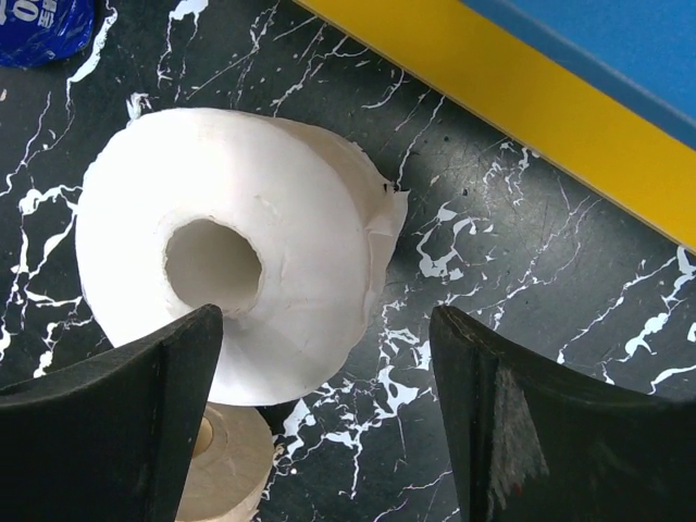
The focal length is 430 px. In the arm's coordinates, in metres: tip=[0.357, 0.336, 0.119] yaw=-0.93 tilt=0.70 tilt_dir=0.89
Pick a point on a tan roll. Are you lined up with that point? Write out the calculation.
Tan roll: at (233, 454)
Where the gripper would land if lowered vertically: (325, 313)
Gap right in the picture ≈ -0.064 m
Gap up in the picture ≈ -0.102 m
Picture right, in the arm's axes = (cos(yaw), sin(yaw)) = (cos(-0.93), sin(-0.93)) = (0.598, -0.802)
Picture up, in the arm's axes = (-sin(yaw), cos(yaw)) = (0.802, 0.598)
Move = gap right * picture right + gap up * picture up = -0.064 * (0.598, -0.802) + (-0.102) * (0.802, 0.598) = (-0.120, -0.010) m
Goal = tip + move = (0.357, 0.336) + (-0.120, -0.010) = (0.237, 0.326) m
Distance to move = sqrt((-0.120)^2 + (-0.010)^2) = 0.120 m
Lined up (within 0.02 m)? 0.120 >= 0.02, so no
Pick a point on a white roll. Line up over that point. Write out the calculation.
White roll: at (264, 218)
Where the gripper would land if lowered vertically: (325, 313)
Gap right in the picture ≈ -0.019 m
Gap up in the picture ≈ 0.033 m
Picture right, in the arm's axes = (cos(yaw), sin(yaw)) = (cos(-0.93), sin(-0.93)) = (0.598, -0.802)
Picture up, in the arm's axes = (-sin(yaw), cos(yaw)) = (0.802, 0.598)
Move = gap right * picture right + gap up * picture up = -0.019 * (0.598, -0.802) + 0.033 * (0.802, 0.598) = (0.015, 0.035) m
Goal = tip + move = (0.357, 0.336) + (0.015, 0.035) = (0.372, 0.371) m
Distance to move = sqrt(0.015^2 + 0.035^2) = 0.038 m
Lined up before moving (within 0.02 m)? 0.038 >= 0.02, so no
